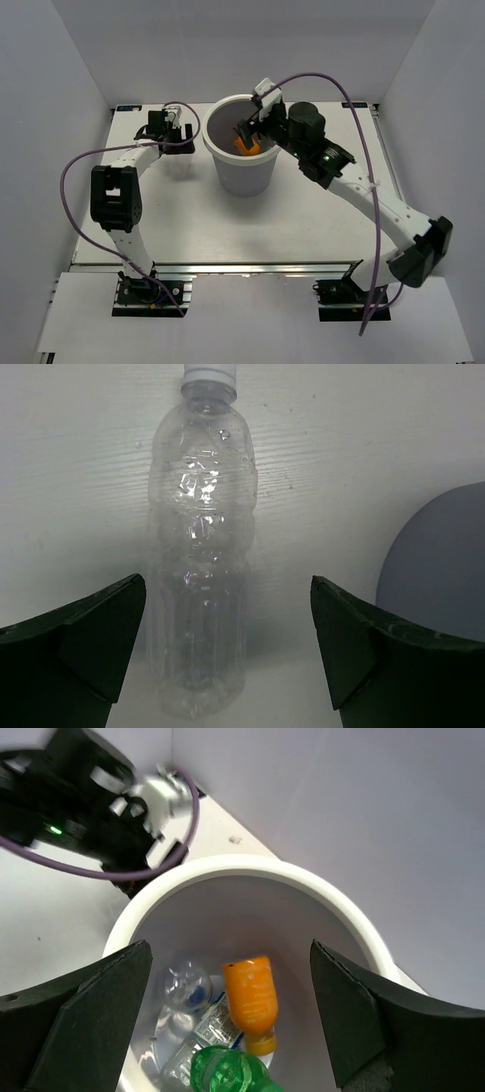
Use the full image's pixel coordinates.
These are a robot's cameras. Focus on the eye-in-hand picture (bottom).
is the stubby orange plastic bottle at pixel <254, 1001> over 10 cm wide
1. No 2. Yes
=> 1
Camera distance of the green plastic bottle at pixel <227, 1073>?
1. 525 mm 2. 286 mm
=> 2
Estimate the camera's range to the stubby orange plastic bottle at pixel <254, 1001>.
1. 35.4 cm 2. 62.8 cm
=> 1
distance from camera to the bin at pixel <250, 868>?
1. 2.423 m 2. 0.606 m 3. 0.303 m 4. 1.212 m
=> 3
